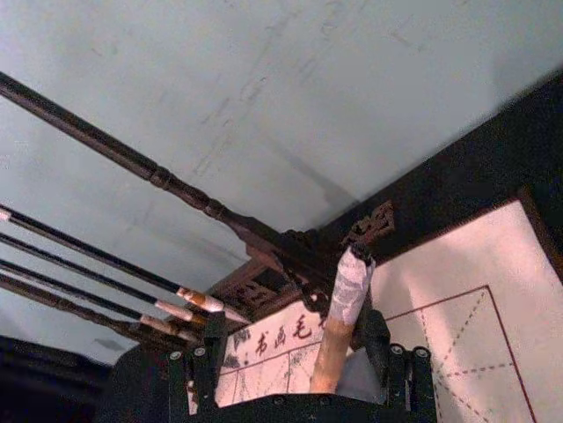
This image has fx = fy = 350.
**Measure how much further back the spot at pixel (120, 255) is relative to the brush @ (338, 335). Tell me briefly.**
The gap is 37.6 cm.

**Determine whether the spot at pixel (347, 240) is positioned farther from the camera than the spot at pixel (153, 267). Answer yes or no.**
no

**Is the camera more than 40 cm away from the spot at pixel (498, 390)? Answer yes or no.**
no

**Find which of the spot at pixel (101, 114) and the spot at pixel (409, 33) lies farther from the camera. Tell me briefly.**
I'd go with the spot at pixel (101, 114).

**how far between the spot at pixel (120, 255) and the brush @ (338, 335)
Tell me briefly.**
Around 46.4 cm.

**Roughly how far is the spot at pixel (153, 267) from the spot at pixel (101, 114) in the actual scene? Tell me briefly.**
Best guess: 28.5 cm.

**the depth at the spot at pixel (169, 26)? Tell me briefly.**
About 26.9 cm from the camera.

